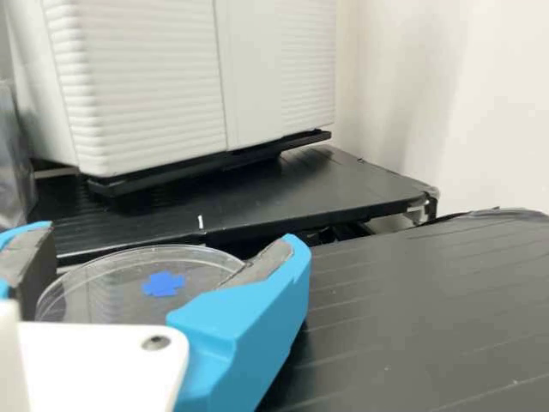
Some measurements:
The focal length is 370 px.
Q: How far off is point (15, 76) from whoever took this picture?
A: 36.3 centimeters, roughly.
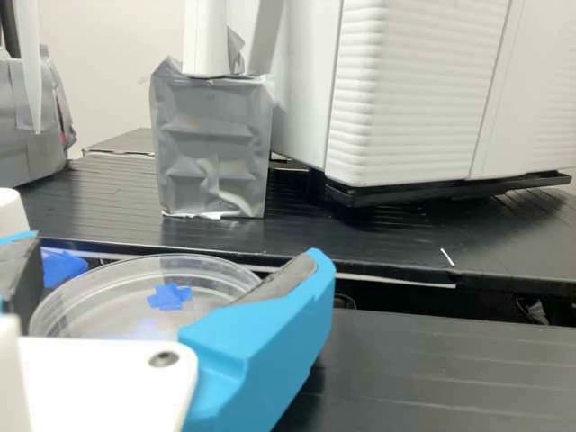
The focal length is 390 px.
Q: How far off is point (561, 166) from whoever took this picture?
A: 41.4 centimeters, roughly.
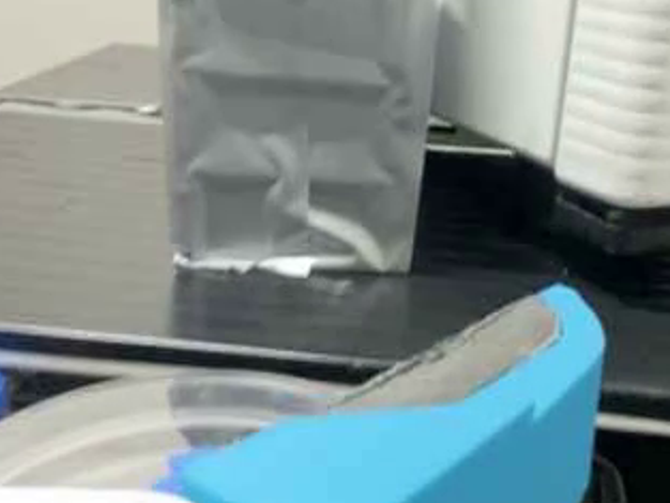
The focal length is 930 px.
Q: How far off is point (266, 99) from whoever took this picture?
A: 32.6 centimeters, roughly.
